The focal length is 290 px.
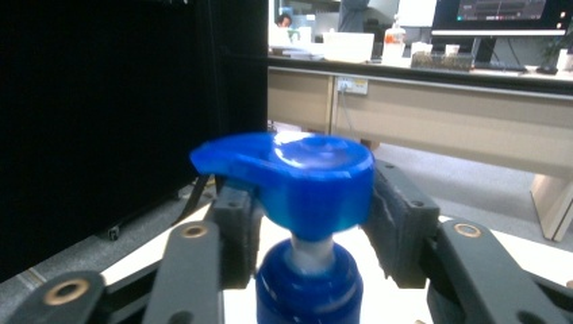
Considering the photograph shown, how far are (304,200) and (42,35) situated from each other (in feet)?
3.934

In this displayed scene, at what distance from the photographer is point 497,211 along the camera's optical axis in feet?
5.362

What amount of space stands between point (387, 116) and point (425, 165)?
32.03 inches

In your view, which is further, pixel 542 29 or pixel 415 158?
pixel 415 158

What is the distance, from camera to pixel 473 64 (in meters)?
1.557

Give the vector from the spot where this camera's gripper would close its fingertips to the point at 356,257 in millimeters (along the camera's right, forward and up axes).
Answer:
(88, 289, -121)

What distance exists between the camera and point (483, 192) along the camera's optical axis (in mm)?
1817

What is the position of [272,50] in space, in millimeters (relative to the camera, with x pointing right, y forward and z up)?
(-86, 1910, 735)

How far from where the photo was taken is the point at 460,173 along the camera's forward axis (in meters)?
2.032

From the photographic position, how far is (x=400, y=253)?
0.075 meters

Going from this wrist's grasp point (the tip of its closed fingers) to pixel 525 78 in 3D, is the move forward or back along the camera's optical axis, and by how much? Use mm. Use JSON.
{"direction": "forward", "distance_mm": 781}

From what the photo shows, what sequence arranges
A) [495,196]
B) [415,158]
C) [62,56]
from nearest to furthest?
[62,56] → [495,196] → [415,158]

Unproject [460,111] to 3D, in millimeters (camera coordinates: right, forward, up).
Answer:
(771, 1287, 229)

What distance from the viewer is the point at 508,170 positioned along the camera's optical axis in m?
2.081

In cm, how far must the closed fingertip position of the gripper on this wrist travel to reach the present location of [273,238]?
34.1

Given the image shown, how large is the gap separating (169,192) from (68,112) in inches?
23.99

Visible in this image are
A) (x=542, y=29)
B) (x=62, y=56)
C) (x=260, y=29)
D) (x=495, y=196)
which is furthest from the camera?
(x=495, y=196)

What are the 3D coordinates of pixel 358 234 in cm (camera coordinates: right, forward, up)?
(11.1, 44.2, -10.7)

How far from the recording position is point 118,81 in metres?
1.131

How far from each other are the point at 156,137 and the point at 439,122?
4.323 feet

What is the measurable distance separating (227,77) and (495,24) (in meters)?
1.411

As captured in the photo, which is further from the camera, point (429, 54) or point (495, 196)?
point (495, 196)

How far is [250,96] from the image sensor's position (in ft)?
4.627

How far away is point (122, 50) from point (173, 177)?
25.24 inches

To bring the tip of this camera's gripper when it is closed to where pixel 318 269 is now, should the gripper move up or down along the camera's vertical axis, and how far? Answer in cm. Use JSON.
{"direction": "down", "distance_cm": 2.3}

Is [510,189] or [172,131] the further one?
[510,189]

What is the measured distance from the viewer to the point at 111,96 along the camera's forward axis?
3.704 ft
